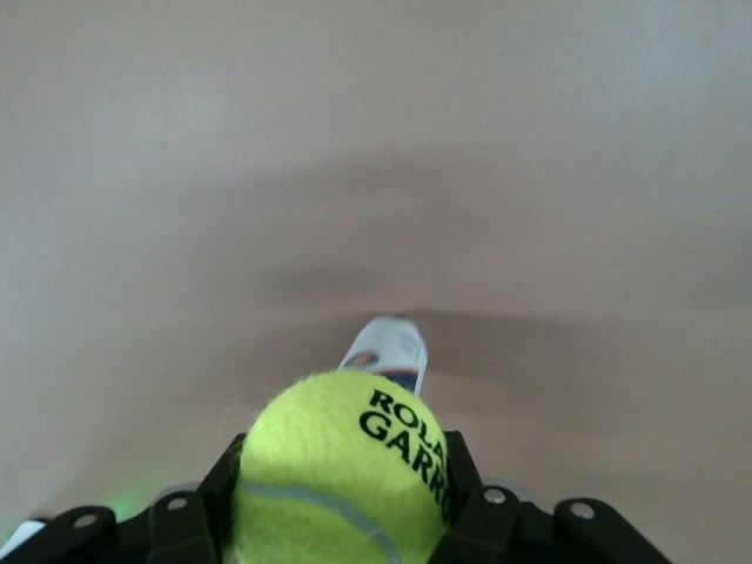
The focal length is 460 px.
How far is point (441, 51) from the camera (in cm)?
38.5
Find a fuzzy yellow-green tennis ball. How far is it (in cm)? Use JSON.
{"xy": [343, 476], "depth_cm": 10.6}
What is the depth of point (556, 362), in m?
0.451
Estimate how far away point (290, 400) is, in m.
0.125
